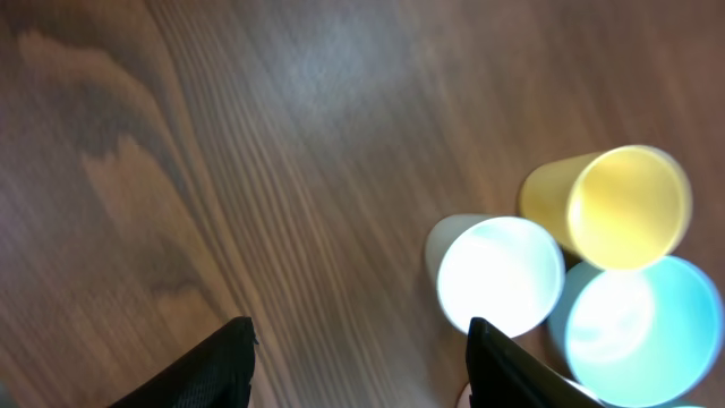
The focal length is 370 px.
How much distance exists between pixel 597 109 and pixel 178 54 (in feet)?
1.103

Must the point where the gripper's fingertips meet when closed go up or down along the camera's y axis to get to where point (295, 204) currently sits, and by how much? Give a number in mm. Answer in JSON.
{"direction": "up", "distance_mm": 34}

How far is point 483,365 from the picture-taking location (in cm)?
8.3

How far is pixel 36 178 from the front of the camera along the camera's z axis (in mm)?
282

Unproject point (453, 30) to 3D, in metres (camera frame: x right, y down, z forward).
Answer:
(0.071, -0.138, 0.288)

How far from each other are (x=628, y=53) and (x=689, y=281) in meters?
0.186

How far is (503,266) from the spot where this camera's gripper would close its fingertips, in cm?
15.9

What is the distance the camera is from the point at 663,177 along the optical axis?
8.95 inches

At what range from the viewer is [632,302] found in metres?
0.314

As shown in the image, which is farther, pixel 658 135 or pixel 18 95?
pixel 658 135

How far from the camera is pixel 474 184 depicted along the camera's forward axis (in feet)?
0.985

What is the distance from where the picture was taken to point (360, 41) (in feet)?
0.934

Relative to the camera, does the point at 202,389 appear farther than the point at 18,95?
No

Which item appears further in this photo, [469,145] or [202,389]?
[469,145]

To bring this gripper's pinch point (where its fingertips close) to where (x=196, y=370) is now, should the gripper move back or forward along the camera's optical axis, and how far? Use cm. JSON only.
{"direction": "back", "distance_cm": 2.9}

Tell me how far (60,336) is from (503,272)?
0.346m

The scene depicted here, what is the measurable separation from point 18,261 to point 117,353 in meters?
0.105

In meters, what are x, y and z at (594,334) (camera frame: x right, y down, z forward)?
(0.199, 0.112, 0.315)

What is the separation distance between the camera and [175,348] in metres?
0.301

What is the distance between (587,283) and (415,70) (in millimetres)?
206

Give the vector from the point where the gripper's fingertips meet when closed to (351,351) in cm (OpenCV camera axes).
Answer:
(-0.9, 9.0, 21.4)

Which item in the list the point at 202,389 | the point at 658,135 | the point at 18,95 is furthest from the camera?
the point at 658,135

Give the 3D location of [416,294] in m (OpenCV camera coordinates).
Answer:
(0.044, 0.074, 0.307)

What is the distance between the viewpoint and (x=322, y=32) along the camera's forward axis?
28.3 centimetres

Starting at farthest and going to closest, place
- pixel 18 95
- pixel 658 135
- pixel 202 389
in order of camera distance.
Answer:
pixel 658 135, pixel 18 95, pixel 202 389

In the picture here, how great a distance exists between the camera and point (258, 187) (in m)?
0.291

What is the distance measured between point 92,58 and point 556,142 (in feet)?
1.213
